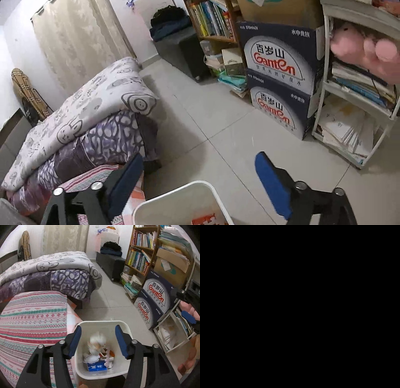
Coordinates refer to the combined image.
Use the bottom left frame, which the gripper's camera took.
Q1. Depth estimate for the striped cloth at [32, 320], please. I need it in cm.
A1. 26.0 centimetres

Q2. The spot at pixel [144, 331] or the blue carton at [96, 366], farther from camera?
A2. The spot at pixel [144, 331]

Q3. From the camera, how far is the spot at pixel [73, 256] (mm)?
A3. 767 millimetres

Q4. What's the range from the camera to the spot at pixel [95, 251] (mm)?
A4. 1949 millimetres

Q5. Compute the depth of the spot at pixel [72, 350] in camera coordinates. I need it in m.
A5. 0.071 metres

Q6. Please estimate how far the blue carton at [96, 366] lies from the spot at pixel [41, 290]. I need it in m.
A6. 0.617 metres

